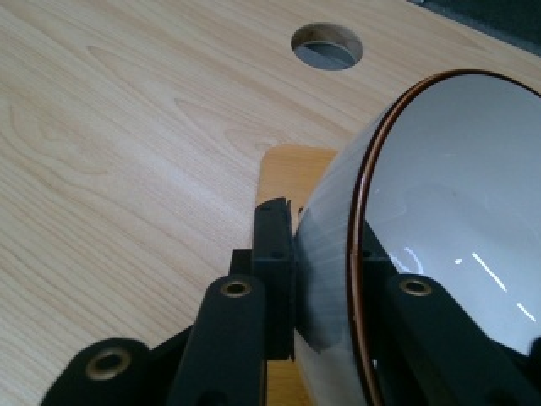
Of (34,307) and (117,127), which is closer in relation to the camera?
(34,307)

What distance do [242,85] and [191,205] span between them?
88mm

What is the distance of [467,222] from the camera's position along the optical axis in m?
0.137

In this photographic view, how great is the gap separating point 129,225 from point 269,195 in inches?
2.76

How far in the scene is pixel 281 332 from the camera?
7.7 cm

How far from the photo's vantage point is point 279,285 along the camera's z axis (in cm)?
7.7

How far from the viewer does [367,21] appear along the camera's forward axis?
10.40 inches

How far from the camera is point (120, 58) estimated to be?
0.233 m

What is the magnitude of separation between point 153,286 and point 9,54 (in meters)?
0.182

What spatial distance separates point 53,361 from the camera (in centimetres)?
14.8

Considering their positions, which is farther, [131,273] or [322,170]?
[322,170]

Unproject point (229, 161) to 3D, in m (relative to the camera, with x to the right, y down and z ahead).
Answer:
(-0.022, -0.022, 0.199)

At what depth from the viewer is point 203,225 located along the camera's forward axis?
0.180 m

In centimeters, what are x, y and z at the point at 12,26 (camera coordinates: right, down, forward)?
(-17.0, -11.7, 24.2)

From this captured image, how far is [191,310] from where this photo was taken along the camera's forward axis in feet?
0.528

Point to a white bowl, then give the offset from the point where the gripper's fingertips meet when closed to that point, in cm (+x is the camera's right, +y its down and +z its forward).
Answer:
(491,235), offset (7.2, 0.6, 2.3)

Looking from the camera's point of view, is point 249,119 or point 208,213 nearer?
point 208,213

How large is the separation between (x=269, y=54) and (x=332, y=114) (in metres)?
0.062
